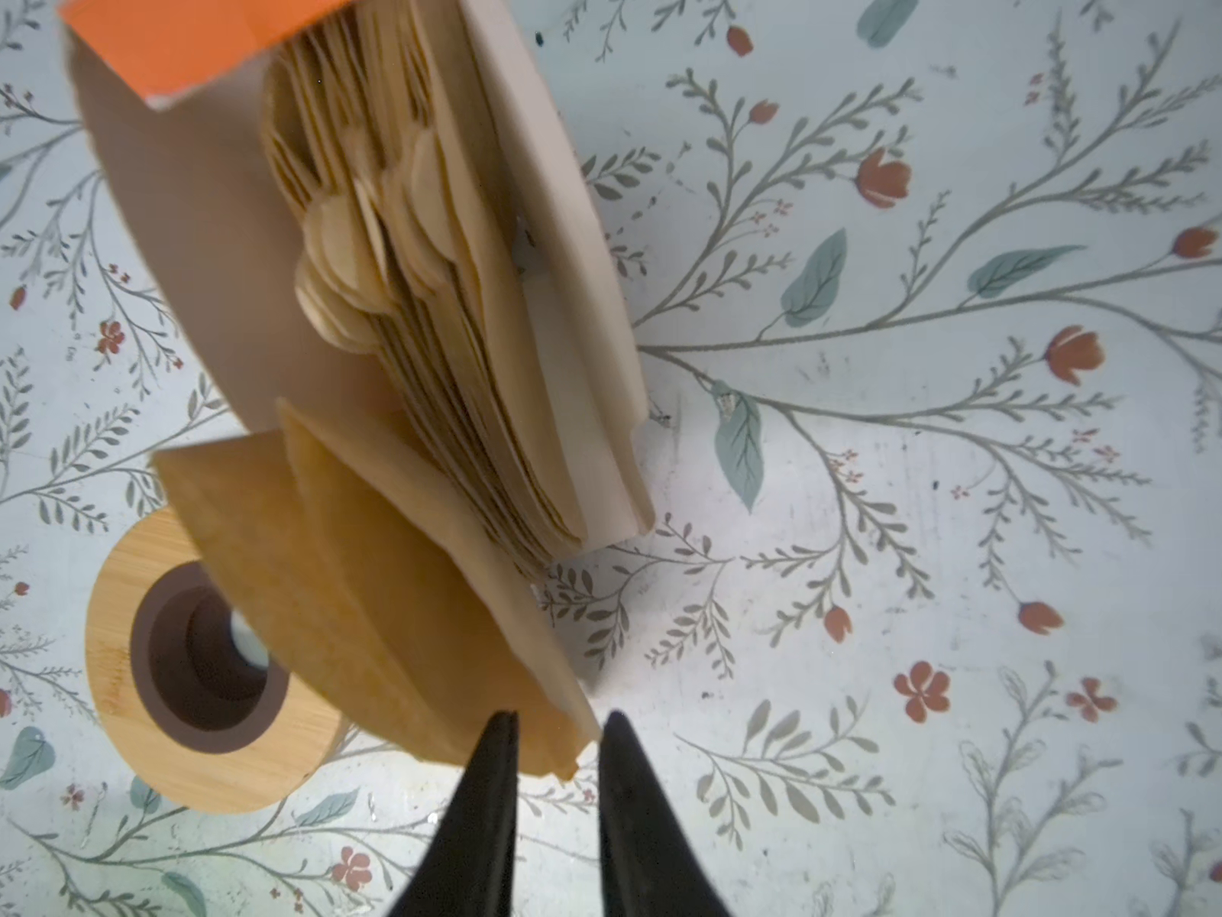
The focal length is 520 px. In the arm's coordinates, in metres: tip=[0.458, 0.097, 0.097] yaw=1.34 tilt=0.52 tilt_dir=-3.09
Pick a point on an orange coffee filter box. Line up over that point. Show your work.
Orange coffee filter box: at (169, 48)
Where the gripper would land: (593, 611)
Error right in the picture ≈ -0.050 m
Error up in the picture ≈ 0.104 m
Picture right, in the arm's axes = (cos(yaw), sin(yaw)) = (cos(1.34), sin(1.34)) = (0.229, 0.973)
Picture up, in the arm's axes = (-sin(yaw), cos(yaw)) = (-0.973, 0.229)
Move = error right × picture right + error up × picture up = -0.050 × (0.229, 0.973) + 0.104 × (-0.973, 0.229) = (-0.113, -0.025) m
New position = tip + move = (0.458, 0.097) + (-0.113, -0.025) = (0.345, 0.072) m
Length of the move = √((-0.113)² + (-0.025)²) = 0.116 m
Lined up to begin with (within 0.02 m)? 0.116 ≥ 0.02, so no
